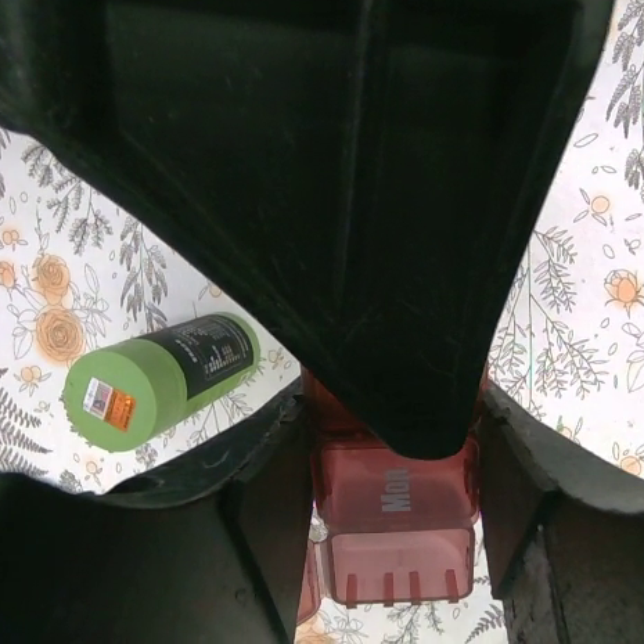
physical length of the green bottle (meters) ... 0.112
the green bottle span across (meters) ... 0.046
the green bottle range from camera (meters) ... 0.244
